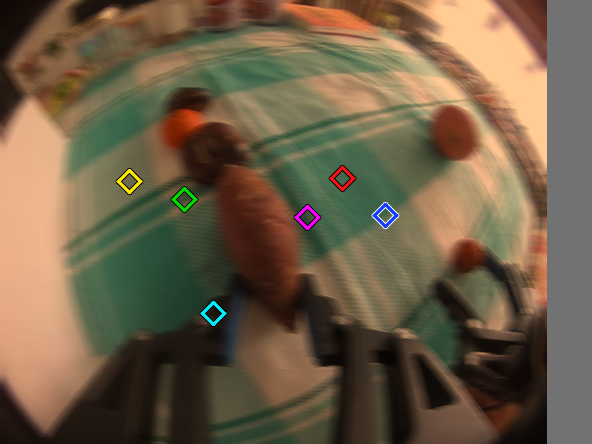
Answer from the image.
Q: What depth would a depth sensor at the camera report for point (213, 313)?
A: 7.9 cm
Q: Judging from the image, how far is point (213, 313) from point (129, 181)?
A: 13.6 cm
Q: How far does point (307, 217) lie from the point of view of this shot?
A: 14.3 cm
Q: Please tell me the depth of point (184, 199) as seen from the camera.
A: 14.2 cm
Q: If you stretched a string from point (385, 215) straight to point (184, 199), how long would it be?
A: 15.2 cm
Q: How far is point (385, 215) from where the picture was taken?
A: 14.9 cm
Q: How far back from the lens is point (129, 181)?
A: 14.5 cm
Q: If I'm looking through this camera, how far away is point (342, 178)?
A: 15.7 cm
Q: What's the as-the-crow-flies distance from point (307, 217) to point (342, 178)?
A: 4.6 cm
